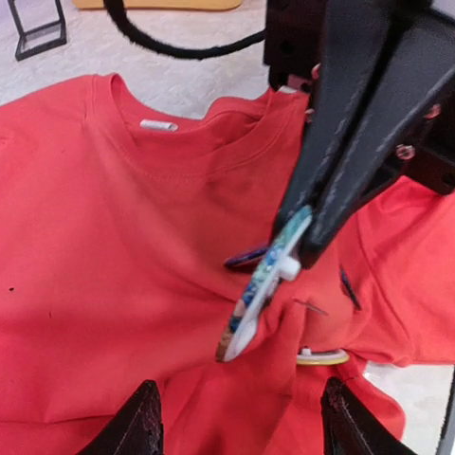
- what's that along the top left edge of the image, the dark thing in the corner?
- It's a dark, thin-framed object with an open loop shape, only partly in view.
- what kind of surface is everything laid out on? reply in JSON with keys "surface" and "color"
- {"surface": "flat tabletop or similar surface", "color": "light grey"}
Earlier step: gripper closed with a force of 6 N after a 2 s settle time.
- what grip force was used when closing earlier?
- 6 N
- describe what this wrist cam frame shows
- A black gripper holds a small flat item with a blue patterned face and a white knob on its back, above a crumpled red garment with a few other small items on it.
- Please find the distance between the brooch at pixel [260, 284] and the gripper's fingertips. (in cm)
- 4.8 cm
